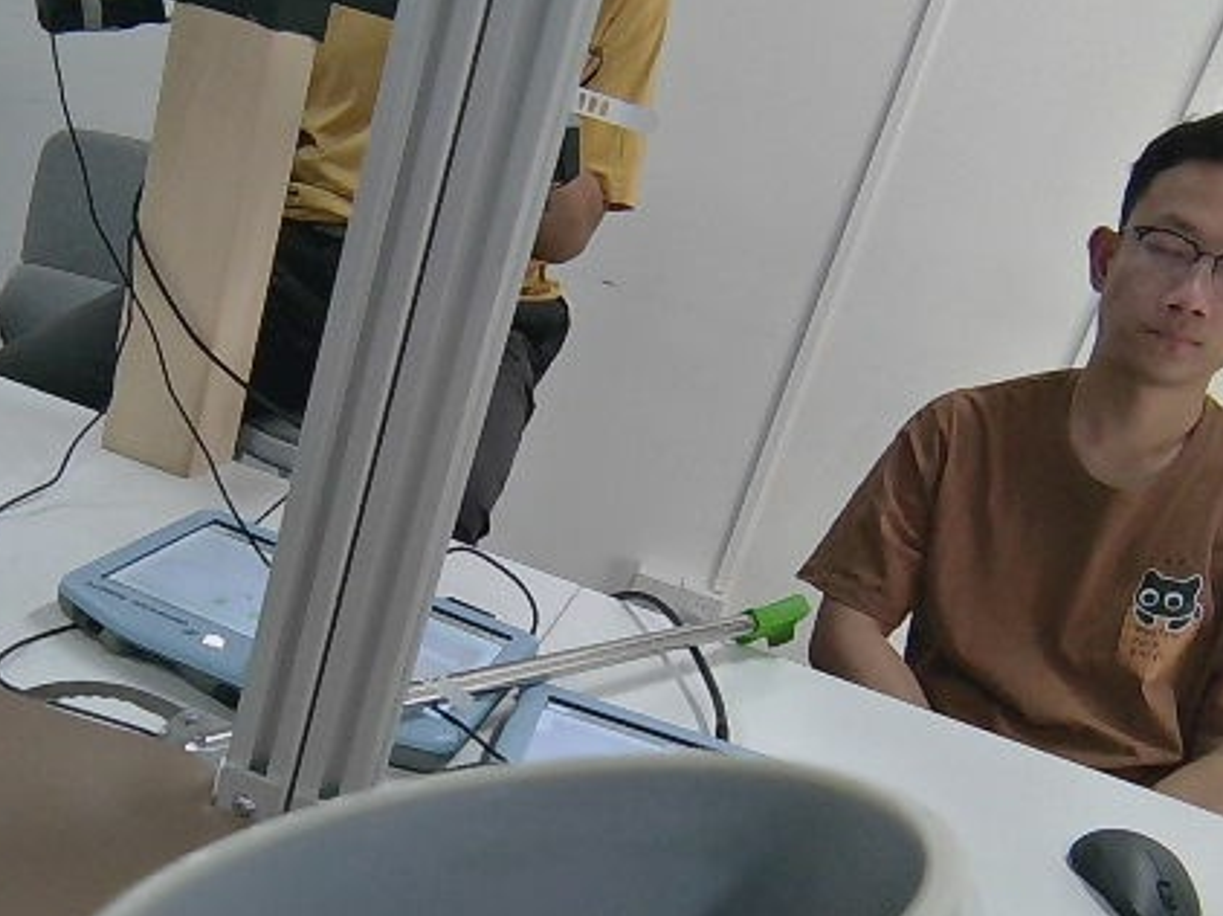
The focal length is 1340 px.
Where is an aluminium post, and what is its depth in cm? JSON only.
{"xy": [404, 357], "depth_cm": 48.7}
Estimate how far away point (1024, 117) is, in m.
2.115
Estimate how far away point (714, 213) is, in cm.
229.0
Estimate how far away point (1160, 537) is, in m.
1.396
